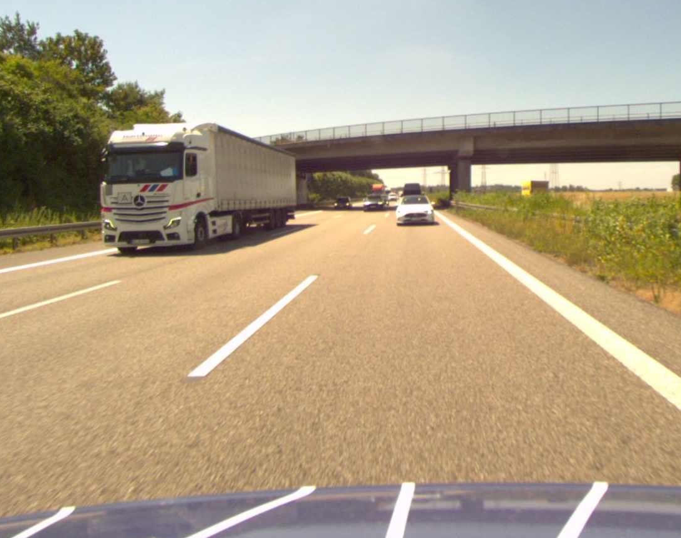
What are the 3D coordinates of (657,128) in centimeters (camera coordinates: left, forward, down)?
(-2425, 3966, -1055)

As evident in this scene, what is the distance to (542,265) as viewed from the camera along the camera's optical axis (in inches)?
466

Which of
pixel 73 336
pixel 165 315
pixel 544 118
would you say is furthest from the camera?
pixel 544 118

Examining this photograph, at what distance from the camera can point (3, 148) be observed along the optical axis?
27.1m

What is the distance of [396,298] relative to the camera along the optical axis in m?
8.97

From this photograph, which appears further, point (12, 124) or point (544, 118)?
point (544, 118)

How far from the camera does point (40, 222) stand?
2590 cm

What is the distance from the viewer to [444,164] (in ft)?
214

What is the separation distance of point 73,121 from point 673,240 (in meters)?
29.9

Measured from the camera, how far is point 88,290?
11.5 metres

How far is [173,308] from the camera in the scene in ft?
29.9

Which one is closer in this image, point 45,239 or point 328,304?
point 328,304

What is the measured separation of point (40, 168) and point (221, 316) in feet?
78.8

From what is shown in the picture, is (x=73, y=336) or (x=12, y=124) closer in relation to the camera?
(x=73, y=336)

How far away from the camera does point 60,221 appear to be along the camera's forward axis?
86.6 ft

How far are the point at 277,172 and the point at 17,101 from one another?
12.0 m

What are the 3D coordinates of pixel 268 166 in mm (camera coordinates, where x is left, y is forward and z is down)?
(3123, 26153, -4736)

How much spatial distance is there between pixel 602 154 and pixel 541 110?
9.92 meters

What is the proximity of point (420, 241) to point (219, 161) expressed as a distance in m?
7.32

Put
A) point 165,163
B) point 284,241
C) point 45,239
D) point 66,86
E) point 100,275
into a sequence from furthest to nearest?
point 66,86, point 45,239, point 284,241, point 165,163, point 100,275

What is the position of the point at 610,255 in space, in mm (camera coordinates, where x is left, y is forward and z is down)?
(-5578, 11081, -264)

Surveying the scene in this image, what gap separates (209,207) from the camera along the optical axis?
61.2 feet

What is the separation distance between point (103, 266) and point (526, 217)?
43.8ft
